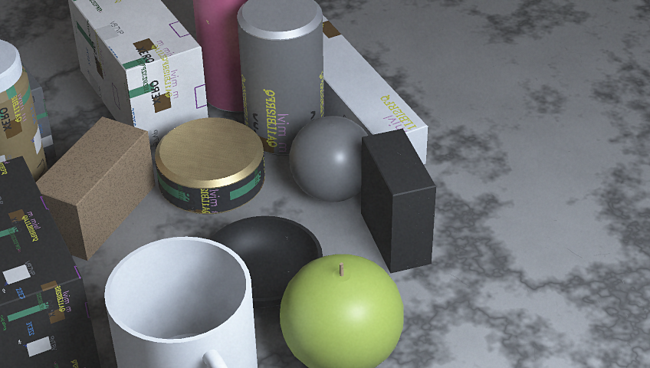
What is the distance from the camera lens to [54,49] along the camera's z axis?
1.116 metres

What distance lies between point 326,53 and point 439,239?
20.9 centimetres

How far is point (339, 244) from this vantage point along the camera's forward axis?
92.0 centimetres

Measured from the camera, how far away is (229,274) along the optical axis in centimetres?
79.4

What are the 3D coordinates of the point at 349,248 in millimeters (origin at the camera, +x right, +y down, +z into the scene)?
(19, 49, 916)

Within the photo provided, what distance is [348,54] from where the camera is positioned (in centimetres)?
103.5

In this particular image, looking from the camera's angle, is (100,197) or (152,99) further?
(152,99)

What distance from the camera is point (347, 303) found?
2.548 ft

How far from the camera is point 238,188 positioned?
934 mm

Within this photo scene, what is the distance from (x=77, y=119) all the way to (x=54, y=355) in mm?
294

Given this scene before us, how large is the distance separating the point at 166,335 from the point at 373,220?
0.585 ft

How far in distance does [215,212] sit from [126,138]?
0.088m

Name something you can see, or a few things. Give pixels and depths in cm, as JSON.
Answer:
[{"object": "can", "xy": [210, 165], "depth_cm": 93.6}]

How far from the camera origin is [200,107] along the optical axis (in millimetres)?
1012

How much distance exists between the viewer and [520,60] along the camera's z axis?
3.587ft

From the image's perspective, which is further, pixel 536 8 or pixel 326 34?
pixel 536 8

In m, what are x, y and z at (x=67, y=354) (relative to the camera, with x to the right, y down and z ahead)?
(-0.170, 0.113, 0.804)
